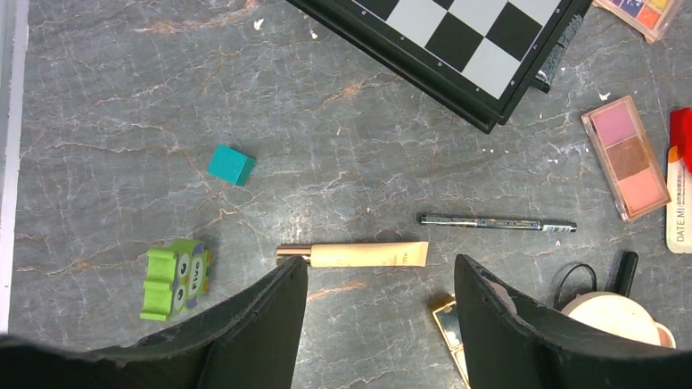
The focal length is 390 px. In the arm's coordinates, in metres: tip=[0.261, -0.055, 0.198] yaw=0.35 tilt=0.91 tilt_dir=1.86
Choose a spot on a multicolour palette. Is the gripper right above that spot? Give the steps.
Multicolour palette: at (613, 124)
Spot straight below the gripper: (367, 243)
Gap right in the image: about 0.222 m
Gap up in the image: about 0.104 m
Image right, in the arm's axes = (cos(yaw), sin(yaw)) = (cos(0.35), sin(0.35)) = (0.939, 0.343)
Image up, in the arm's axes = (-sin(yaw), cos(yaw)) = (-0.343, 0.939)
Move = gap right * image right + gap up * image up = 0.222 * (0.939, 0.343) + 0.104 * (-0.343, 0.939) = (0.173, 0.174) m
Target = tip + move = (0.261, -0.055) + (0.173, 0.174) = (0.434, 0.119) m
Length of the move = sqrt(0.173^2 + 0.174^2) = 0.245 m
Lined up (within 0.02 m)? 0.245 >= 0.02, so no
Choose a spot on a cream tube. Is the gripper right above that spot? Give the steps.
Cream tube: at (387, 253)
Spot straight below the gripper: (367, 243)
Gap right in the image: about 0.016 m
Gap up in the image: about -0.008 m
Image right, in the arm's axes = (cos(yaw), sin(yaw)) = (cos(0.35), sin(0.35)) = (0.939, 0.343)
Image up, in the arm's axes = (-sin(yaw), cos(yaw)) = (-0.343, 0.939)
Move = gap right * image right + gap up * image up = 0.016 * (0.939, 0.343) + (-0.008) * (-0.343, 0.939) = (0.018, -0.002) m
Target = tip + move = (0.261, -0.055) + (0.018, -0.002) = (0.279, -0.057) m
Length of the move = sqrt(0.018^2 + (-0.002)^2) = 0.018 m
Lined up (within 0.02 m)? 0.018 < 0.02, so yes
